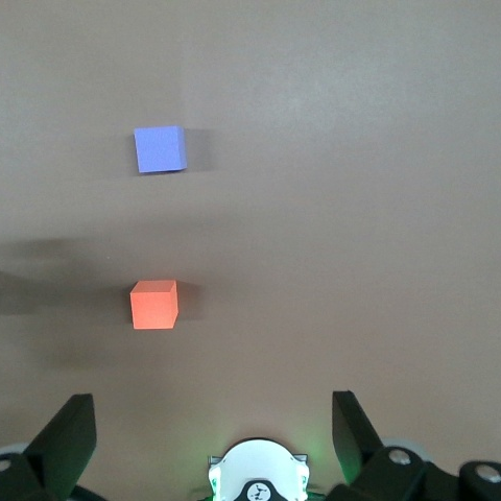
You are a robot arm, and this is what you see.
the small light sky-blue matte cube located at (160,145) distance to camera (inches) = 22.3
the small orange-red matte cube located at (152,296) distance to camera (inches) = 24.2
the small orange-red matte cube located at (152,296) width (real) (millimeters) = 68
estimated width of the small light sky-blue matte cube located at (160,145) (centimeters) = 6.7
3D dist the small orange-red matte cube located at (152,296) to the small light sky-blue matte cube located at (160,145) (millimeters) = 224
